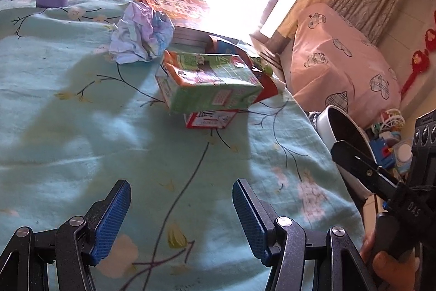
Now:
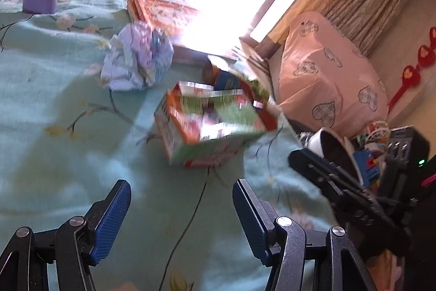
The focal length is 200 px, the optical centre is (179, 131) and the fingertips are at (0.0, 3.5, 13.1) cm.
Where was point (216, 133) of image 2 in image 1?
[211, 82]
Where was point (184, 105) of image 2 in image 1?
[181, 62]
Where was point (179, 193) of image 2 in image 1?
[181, 150]
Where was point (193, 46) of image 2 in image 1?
[195, 27]
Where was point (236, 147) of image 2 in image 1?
[236, 103]
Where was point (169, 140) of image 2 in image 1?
[168, 94]
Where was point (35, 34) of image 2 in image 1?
[48, 23]
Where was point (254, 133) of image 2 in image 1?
[251, 87]
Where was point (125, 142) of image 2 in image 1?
[130, 104]
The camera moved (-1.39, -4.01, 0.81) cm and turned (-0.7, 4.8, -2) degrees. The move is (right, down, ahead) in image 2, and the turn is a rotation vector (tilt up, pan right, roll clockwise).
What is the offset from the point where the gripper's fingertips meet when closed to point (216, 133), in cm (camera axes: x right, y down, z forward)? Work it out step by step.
Same point in image 1: (211, 82)
Lens distortion: small
Corrected for the turn = (211, 82) rotated by (0.7, -4.8, 2) degrees = (196, 81)
Parallax in y = 81 - 133 = -52 px
Pixels from centre = 81 - 131 = -50 px
Depth = (focal length * move down - pixels from centre * move ahead) / parallax = (200 * (-4.01) - (-50) * 0.81) / (-52) = (-802 - (-40.5)) / (-52) = -761.5 / (-52) = 14.6 cm
Right of the camera = (x - centre x) * depth / focal length = (216 - 179) * 14.6 / 200 = 2.7 cm
Down from the camera = (y - centre y) * depth / focal length = (133 - 131) * 14.6 / 200 = 0.1 cm
From the fingertips = (right, down, depth) - fingertips = (2.7, 0.1, 14.6) - (0.0, 3.5, 13.1) = (2.7, -3.4, 1.5) cm
Between the fingers? no
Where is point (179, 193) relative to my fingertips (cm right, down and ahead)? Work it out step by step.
Same point in image 1: (181, 150)
Lens distortion: small
Corrected for the turn = (181, 150) rotated by (0.7, -4.8, 2) degrees = (164, 147)
Parallax in y = 147 - 193 = -46 px
Pixels from centre = 147 - 131 = 16 px
Depth = (focal length * move down - pixels from centre * move ahead) / parallax = (200 * (-4.01) - 16 * 0.81) / (-46) = (-802 - 12.96) / (-46) = -814.96 / (-46) = 17.7 cm
Right of the camera ~ 0.0 cm
Down from the camera ~ 5.7 cm
From the fingertips = (right, down, depth) - fingertips = (0.0, 5.7, 17.7) - (0.0, 3.5, 13.1) = (0.0, 2.2, 4.6) cm
Between the fingers? no
